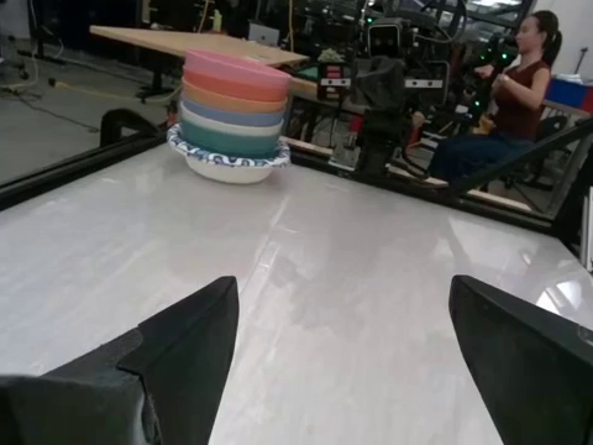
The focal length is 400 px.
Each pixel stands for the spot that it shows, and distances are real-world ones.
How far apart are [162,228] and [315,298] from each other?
193mm

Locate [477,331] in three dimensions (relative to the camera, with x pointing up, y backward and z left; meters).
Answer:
(-0.025, -0.090, -0.042)

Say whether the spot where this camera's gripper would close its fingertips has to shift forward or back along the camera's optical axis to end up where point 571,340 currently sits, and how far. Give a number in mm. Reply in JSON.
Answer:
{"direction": "back", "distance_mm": 42}

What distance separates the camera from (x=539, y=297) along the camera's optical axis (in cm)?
51.8

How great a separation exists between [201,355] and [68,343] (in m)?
0.269

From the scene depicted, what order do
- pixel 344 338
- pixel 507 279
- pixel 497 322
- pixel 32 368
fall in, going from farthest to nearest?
pixel 507 279 > pixel 344 338 > pixel 32 368 > pixel 497 322

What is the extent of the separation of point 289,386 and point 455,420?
0.442 feet

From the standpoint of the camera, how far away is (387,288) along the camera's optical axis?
455 mm

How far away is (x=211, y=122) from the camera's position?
54.1 centimetres

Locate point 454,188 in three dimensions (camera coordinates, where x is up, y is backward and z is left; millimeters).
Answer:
(66, -763, -304)

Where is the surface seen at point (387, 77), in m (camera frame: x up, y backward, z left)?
(0.191, -0.522, -0.119)

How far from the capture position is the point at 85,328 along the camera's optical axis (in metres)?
0.311

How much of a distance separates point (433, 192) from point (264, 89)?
1.289 feet

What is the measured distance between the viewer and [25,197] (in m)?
0.448

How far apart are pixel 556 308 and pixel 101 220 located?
0.564 meters

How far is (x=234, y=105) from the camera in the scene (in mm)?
531

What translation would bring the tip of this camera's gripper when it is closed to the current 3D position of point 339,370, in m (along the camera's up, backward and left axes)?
(-0.103, -0.220, -0.022)

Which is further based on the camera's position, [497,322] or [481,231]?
[481,231]

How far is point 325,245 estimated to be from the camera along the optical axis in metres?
0.508

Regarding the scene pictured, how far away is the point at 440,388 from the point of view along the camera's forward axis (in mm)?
335

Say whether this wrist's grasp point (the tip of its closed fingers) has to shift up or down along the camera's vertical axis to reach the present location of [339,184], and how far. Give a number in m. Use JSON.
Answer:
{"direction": "up", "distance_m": 0.088}

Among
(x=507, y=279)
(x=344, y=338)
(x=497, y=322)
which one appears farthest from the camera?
(x=507, y=279)

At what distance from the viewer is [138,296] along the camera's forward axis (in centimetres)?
35.3

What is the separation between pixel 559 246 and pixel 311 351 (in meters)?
0.589

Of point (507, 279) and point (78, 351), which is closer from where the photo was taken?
point (78, 351)

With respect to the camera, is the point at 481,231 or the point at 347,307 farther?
the point at 481,231

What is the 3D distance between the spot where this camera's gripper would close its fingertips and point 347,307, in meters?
0.307
